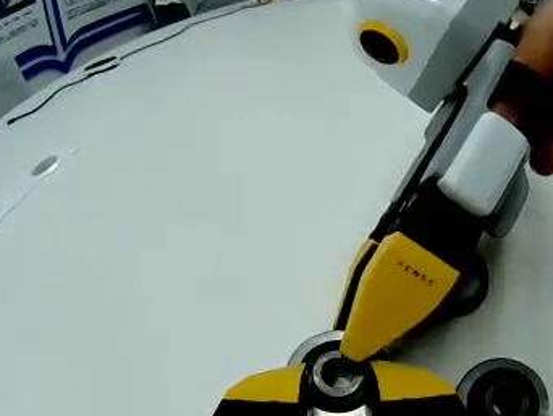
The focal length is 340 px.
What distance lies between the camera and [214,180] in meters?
0.264

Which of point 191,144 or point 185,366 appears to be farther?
point 191,144

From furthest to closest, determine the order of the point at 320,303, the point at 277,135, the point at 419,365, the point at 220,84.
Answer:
the point at 220,84 > the point at 277,135 > the point at 320,303 > the point at 419,365

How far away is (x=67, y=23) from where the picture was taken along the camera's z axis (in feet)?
5.493

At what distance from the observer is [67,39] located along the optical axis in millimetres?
1731

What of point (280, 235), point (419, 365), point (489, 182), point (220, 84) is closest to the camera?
point (489, 182)

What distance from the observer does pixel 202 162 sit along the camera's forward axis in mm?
287

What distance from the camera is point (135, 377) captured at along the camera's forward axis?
0.148 meters

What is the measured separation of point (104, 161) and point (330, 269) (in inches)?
10.63

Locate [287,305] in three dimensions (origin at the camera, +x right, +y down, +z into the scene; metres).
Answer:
(0.005, 0.049, 0.170)

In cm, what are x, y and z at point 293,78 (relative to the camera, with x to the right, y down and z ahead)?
(1.8, -16.5, 41.5)

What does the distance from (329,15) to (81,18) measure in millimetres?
1903

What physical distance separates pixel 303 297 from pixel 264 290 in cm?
2.1

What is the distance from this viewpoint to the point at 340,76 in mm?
402

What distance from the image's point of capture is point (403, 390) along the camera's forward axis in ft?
0.277

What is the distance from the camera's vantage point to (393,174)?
237 millimetres

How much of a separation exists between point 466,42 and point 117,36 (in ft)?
8.493

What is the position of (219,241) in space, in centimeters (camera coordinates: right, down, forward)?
(-3.6, 2.1, 21.2)

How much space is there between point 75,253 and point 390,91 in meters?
0.345

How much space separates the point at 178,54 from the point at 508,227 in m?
0.691

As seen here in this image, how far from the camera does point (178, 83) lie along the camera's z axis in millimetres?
479

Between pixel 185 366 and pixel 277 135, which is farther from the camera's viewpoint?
pixel 277 135

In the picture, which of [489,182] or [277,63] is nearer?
[489,182]
